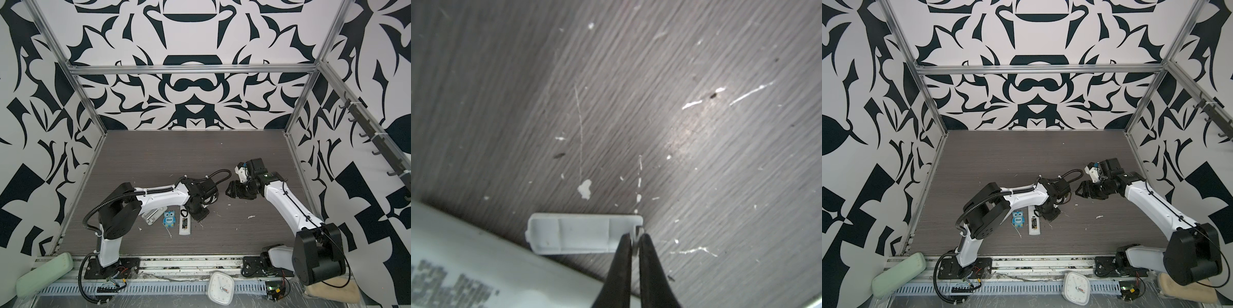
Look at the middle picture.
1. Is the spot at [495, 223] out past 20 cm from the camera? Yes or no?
No
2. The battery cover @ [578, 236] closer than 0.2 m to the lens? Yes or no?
Yes
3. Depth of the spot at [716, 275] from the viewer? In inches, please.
4.5 in
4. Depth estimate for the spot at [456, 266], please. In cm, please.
9.1 cm
